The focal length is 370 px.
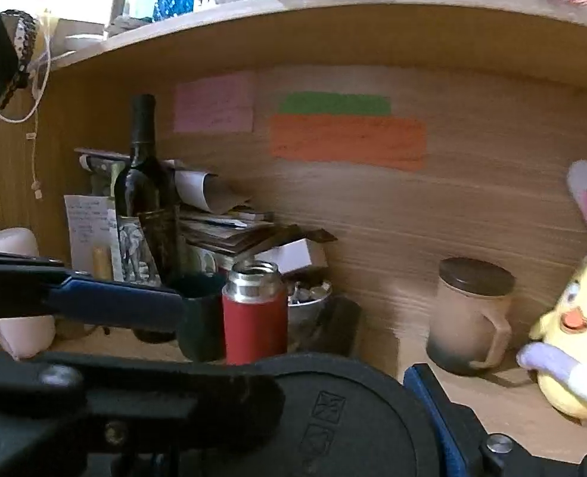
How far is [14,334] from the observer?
1.094 ft

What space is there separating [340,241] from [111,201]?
0.308 meters

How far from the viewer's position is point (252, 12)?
239 mm

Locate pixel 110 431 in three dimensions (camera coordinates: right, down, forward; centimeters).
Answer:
(-3.1, 3.1, 5.0)

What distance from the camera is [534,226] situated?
0.375m

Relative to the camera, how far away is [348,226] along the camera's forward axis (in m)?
0.480

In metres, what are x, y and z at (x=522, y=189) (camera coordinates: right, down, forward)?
(0.269, -0.065, 0.372)

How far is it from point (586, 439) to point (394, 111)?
0.431 meters

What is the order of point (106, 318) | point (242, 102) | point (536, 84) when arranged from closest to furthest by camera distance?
point (106, 318), point (536, 84), point (242, 102)

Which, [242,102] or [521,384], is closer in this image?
[521,384]

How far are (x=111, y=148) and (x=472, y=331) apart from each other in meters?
0.570

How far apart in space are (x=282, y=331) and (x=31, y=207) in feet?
1.257

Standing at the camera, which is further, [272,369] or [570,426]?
[570,426]

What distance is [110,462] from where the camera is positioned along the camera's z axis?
0.060 m

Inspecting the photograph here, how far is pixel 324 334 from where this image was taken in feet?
1.170

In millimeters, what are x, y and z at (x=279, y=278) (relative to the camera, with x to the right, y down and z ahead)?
(-13, 35, 329)

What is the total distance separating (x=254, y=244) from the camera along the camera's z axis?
45.5 centimetres

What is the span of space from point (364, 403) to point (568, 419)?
365 mm

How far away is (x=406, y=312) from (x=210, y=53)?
407mm

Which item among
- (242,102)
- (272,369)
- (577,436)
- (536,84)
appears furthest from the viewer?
(242,102)

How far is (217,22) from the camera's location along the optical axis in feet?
0.837

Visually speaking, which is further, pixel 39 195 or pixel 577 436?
pixel 39 195

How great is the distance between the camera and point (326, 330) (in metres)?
0.362
